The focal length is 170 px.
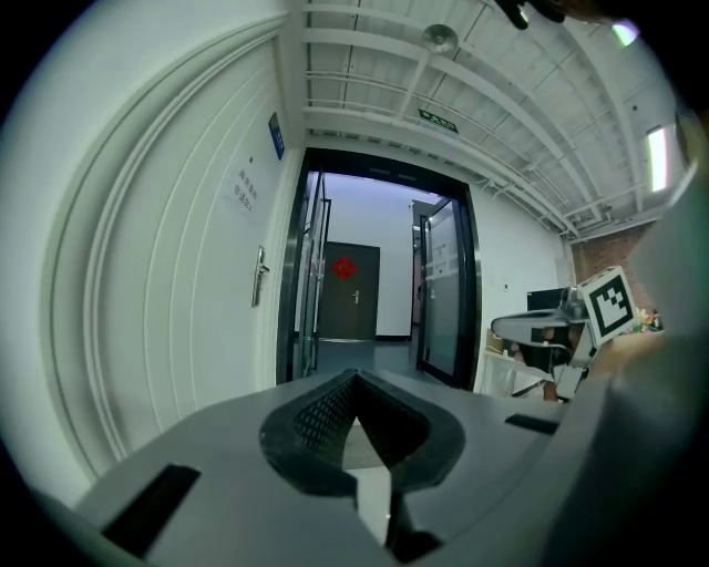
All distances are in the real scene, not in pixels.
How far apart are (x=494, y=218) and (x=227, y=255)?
7.445 feet

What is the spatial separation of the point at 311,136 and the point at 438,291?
2019mm

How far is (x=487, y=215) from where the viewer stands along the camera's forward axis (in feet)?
4.557

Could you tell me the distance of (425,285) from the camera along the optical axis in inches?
76.50

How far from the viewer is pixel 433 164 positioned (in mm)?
1359

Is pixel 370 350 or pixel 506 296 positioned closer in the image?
pixel 506 296

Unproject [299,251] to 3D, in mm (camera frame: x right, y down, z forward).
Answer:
(-380, -255, 1191)

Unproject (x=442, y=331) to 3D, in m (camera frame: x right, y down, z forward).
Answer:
(0.957, 0.475, 1.585)

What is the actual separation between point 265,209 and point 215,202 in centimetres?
39.4

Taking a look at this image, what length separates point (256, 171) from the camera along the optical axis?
575 millimetres

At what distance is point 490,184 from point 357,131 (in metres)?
1.448

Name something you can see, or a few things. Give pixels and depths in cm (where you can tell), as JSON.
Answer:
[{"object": "brick wall", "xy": [594, 249]}, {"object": "paper notice", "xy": [246, 189], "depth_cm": 54.4}, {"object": "black-framed doorway", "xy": [381, 166], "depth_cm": 133.7}, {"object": "round lamp", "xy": [440, 39]}, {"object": "strip light", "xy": [656, 154]}, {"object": "green exit sign", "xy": [438, 119]}]

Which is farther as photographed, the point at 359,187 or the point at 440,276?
the point at 359,187

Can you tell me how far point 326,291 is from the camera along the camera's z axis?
3377mm

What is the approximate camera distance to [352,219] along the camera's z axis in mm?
3641

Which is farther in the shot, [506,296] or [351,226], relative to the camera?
[351,226]

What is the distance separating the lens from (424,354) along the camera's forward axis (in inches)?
71.26

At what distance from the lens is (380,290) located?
356.1 centimetres
